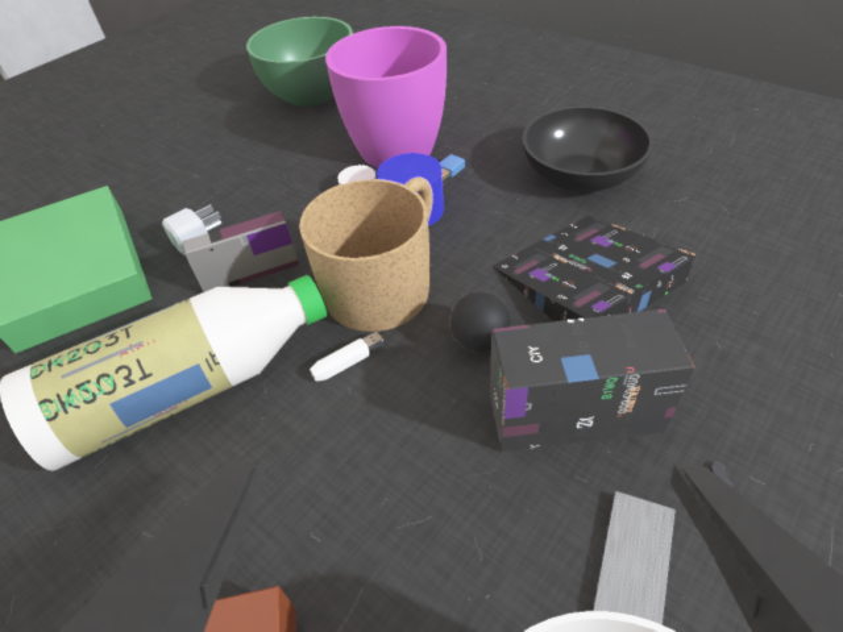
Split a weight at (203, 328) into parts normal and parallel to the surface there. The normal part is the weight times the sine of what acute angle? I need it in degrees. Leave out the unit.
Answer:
63
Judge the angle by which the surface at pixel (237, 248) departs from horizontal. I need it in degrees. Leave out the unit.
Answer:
90
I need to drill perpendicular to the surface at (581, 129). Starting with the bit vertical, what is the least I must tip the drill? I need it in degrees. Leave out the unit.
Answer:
54
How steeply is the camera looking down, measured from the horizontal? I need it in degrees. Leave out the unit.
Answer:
48
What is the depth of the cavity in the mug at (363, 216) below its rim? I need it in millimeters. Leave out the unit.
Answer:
64
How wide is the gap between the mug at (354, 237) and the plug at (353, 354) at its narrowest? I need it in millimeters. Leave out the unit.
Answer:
7
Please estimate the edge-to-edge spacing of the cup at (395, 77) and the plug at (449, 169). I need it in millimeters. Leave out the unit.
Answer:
18
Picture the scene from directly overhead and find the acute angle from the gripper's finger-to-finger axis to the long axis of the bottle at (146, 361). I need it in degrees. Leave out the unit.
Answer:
31
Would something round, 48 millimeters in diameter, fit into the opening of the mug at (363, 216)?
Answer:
yes
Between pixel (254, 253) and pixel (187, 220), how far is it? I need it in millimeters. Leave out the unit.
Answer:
72
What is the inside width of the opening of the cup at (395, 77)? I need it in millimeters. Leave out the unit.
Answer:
91
